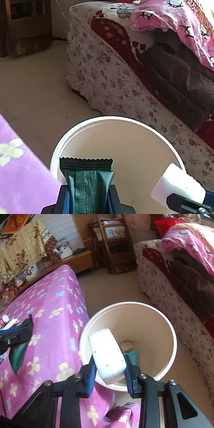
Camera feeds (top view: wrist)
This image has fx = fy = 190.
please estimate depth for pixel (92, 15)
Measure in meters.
about 0.679 meters

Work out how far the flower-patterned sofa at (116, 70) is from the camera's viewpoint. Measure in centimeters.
about 72.7 centimeters

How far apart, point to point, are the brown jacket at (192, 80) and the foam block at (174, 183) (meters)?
about 0.431 meters

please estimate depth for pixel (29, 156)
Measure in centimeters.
about 20.1 centimeters

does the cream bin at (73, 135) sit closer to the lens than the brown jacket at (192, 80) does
yes

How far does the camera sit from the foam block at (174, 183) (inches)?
about 6.8 inches

